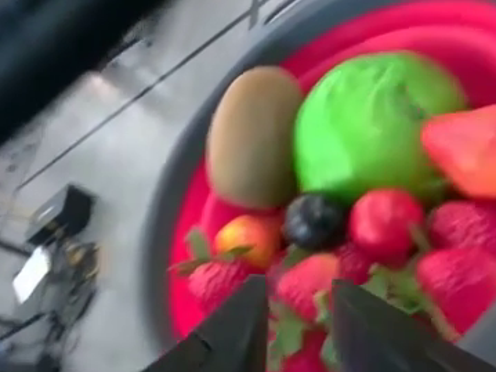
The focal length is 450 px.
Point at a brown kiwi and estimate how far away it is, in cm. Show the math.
Location: (249, 155)
Opposite edges: (248, 206), (259, 67)
Span in pixels = sqrt((259 - 248)^2 + (206 - 67)^2) = 139 px
Physical span ≈ 6.8 cm
Depth = focal length * physical span / span in pixels = 450 * 6.8 / 139 = 22.0 cm
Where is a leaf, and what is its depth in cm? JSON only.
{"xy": [196, 241], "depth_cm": 21.0}
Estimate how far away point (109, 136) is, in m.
3.398
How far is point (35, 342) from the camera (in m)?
2.638
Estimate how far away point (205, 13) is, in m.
3.188
